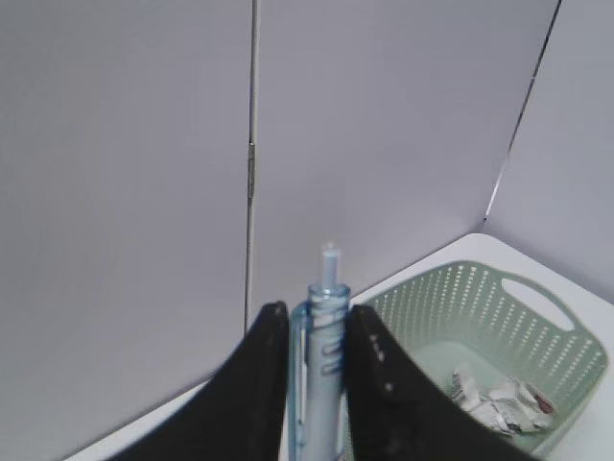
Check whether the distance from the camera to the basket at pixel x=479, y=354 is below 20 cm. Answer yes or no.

no

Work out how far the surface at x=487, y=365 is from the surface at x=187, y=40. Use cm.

39

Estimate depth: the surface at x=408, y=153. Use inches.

18

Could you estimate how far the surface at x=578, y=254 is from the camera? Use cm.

58

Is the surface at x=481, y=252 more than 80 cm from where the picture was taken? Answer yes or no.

no

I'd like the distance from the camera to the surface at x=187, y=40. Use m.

0.27

